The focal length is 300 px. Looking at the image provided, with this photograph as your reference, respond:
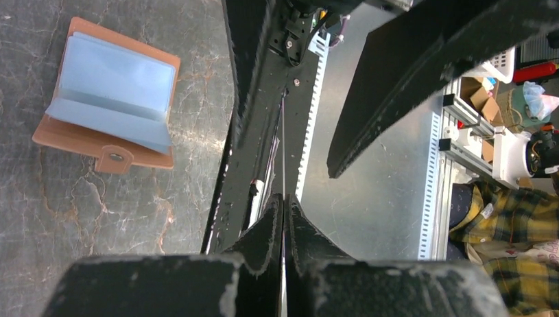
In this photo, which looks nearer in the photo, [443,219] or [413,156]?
[413,156]

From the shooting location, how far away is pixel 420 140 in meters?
0.638

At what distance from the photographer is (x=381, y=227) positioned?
54.5 centimetres

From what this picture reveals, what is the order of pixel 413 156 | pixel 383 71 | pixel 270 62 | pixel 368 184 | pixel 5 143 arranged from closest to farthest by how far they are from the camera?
pixel 383 71 < pixel 5 143 < pixel 270 62 < pixel 368 184 < pixel 413 156

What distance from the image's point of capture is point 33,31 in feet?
0.897

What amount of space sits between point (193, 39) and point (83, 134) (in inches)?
7.12

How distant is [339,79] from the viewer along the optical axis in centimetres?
49.9

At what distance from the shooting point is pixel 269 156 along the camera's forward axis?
41.2 cm

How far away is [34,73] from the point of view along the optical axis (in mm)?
272

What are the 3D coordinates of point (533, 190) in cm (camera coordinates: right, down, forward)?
(71.9, 9.0, 81.1)

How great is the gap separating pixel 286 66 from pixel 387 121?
34.0 centimetres

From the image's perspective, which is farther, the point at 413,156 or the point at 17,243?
the point at 413,156

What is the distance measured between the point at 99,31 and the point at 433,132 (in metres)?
0.658

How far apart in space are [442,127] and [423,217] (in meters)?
0.226

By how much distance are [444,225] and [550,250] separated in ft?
1.048

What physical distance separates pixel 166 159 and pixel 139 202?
7.6cm

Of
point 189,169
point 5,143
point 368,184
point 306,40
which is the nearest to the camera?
point 5,143

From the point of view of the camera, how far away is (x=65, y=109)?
0.247m

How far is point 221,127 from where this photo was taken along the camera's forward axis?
14.73 inches

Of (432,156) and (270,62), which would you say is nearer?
(270,62)

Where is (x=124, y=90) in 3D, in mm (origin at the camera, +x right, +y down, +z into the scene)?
(-156, -68, 301)

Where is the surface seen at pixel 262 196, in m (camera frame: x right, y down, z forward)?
(-0.023, 0.052, 0.404)

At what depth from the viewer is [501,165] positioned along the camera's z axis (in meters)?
0.803
